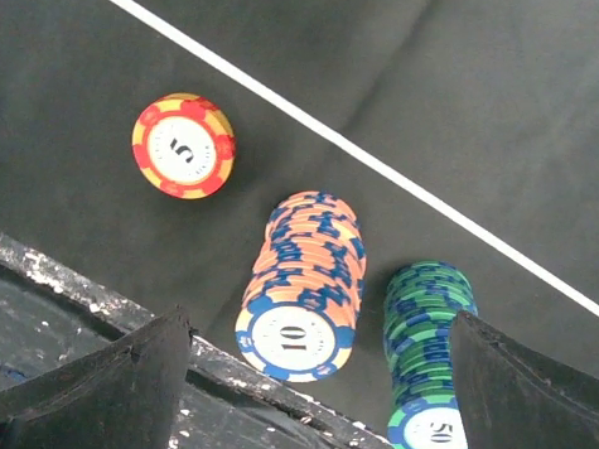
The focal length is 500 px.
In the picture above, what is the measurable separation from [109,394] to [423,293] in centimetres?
14.1

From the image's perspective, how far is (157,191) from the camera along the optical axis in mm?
226

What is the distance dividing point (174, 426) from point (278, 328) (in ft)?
0.589

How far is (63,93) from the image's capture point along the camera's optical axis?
0.211 m

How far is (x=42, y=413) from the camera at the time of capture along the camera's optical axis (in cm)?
7.3

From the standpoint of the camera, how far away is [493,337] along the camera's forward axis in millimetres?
114

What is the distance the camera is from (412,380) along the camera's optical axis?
179mm

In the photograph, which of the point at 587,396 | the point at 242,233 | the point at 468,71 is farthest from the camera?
the point at 242,233

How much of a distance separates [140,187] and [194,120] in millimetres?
52

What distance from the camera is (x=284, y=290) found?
0.521ft

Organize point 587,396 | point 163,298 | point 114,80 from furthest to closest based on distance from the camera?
point 163,298
point 114,80
point 587,396

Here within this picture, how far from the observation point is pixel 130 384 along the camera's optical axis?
0.103m

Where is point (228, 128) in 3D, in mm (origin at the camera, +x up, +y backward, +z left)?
(38, -199, 28)

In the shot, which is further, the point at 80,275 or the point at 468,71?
the point at 80,275

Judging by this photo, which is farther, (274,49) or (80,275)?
(80,275)

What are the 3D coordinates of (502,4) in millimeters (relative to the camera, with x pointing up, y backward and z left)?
(77, -173, -71)

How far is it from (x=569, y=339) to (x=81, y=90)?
0.811 feet

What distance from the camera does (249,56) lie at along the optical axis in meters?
0.194

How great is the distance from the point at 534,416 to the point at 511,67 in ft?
0.454

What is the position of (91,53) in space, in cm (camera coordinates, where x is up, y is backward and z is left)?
(6.7, -20.2, 8.2)

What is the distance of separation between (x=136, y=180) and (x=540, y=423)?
7.50 inches

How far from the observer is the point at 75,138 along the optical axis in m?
0.219

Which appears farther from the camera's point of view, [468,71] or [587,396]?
[468,71]
